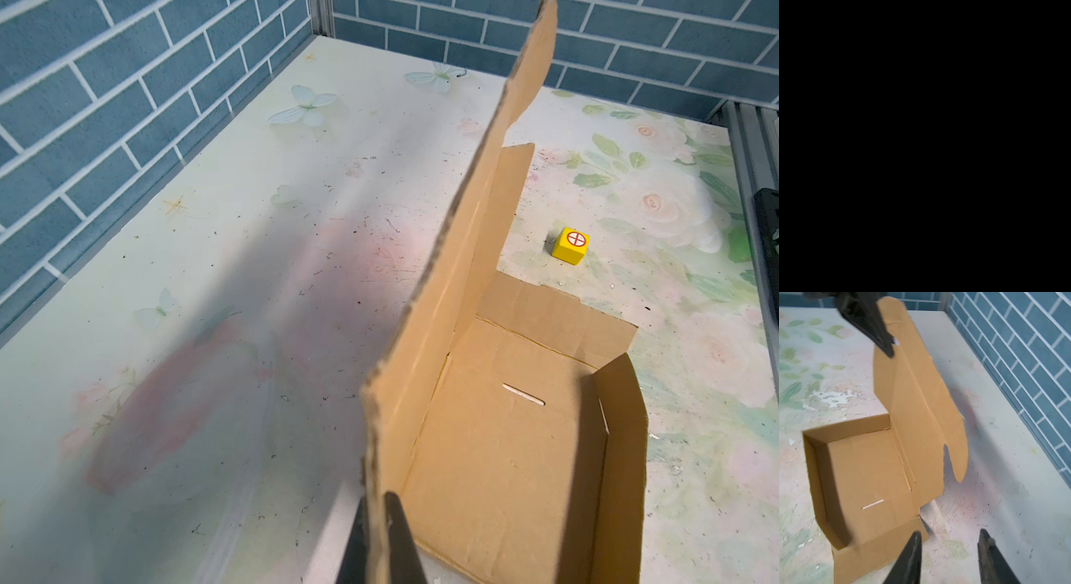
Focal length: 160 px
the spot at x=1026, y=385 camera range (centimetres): 50.3
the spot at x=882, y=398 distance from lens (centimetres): 35.0
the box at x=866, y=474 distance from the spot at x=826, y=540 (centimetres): 11.7
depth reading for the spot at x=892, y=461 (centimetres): 37.2
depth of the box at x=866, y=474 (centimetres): 35.3
